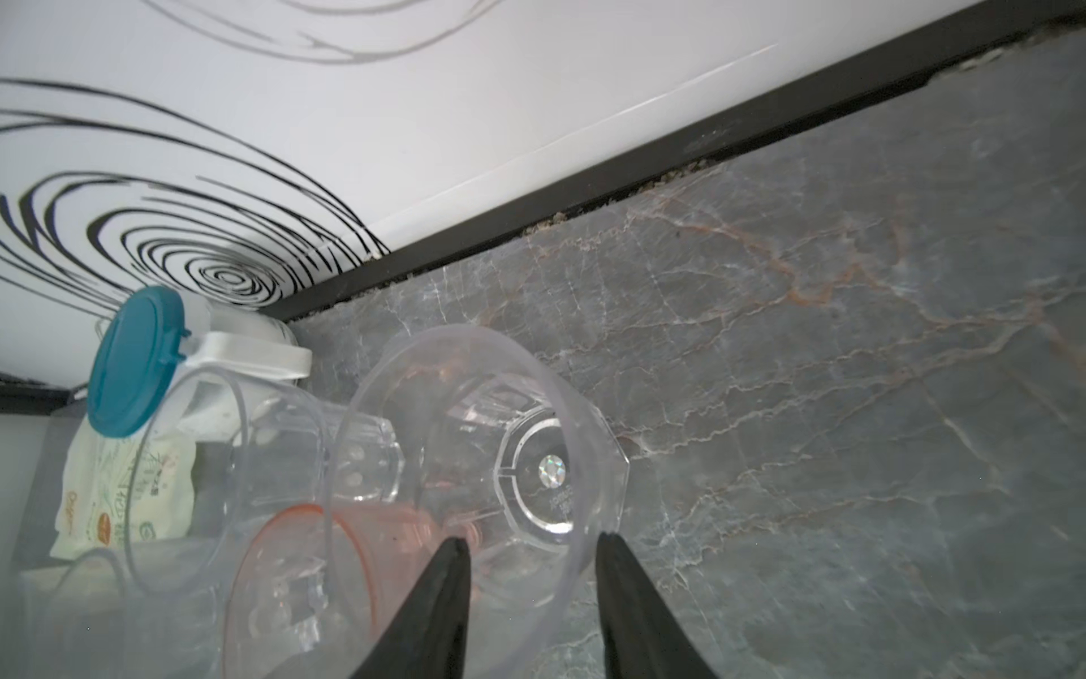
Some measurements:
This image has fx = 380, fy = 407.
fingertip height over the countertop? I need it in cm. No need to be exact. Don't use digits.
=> Eight centimetres.
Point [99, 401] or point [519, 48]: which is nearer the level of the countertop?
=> Point [519, 48].
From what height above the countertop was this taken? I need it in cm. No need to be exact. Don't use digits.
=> Seventeen centimetres.
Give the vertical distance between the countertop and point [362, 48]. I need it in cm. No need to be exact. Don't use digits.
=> Nine centimetres.
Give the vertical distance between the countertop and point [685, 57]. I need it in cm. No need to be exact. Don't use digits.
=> Two centimetres.
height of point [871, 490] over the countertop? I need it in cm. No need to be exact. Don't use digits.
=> Zero centimetres.
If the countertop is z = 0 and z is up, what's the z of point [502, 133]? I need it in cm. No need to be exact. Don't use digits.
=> Two centimetres.
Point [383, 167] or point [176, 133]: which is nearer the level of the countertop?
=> Point [383, 167].
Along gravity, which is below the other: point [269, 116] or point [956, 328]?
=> Point [956, 328].
